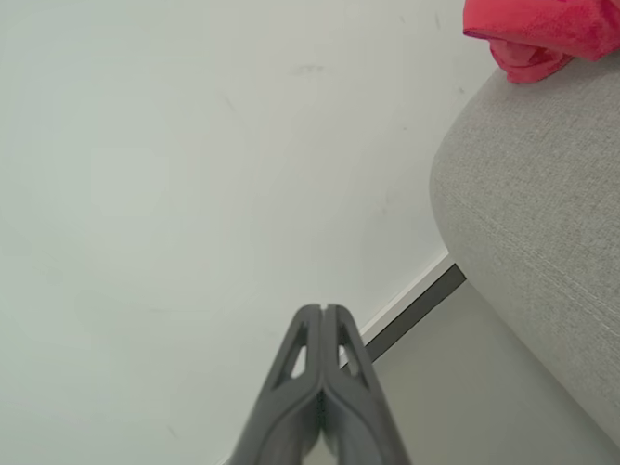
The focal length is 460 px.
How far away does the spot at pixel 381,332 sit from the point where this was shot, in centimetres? 78.5
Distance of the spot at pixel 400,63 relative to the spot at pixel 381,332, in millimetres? 432
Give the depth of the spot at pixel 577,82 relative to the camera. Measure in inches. 11.6
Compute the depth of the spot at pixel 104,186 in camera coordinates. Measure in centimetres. 64.5
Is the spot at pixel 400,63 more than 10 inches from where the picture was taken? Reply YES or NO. YES
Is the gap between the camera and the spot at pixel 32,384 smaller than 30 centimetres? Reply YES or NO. NO
